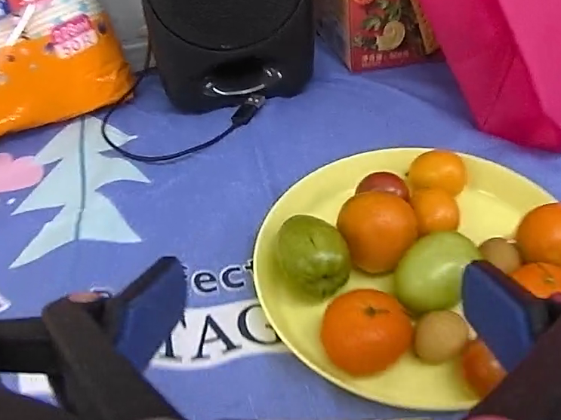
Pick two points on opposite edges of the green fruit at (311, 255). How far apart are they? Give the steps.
Actual size ≈ 3.6 cm
Opposite edges: (284, 279), (339, 232)
Size in pixels = √((339 - 284)² + (279 - 232)²) = 72 px
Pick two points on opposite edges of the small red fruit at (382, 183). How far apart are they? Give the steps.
Actual size ≈ 2.7 cm
Opposite edges: (362, 181), (407, 187)
Size in pixels = √((407 - 362)² + (187 - 181)²) = 45 px
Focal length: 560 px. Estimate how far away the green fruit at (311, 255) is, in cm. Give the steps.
Distance from the camera = focal length × actual size / size in pixels = 560 × 3.6 / 72 = 28.0 cm
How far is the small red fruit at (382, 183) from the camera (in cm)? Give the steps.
Distance from the camera = focal length × actual size / size in pixels = 560 × 2.7 / 45 = 33.6 cm
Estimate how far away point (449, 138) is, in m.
0.390
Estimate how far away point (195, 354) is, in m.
0.253
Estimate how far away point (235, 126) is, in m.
0.410
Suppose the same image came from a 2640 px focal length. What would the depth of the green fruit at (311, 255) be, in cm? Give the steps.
Distance from the camera = focal length × actual size / size in pixels = 2640 × 3.6 / 72 = 132.0 cm
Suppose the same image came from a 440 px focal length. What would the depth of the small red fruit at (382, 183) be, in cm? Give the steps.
Distance from the camera = focal length × actual size / size in pixels = 440 × 2.7 / 45 = 26.4 cm
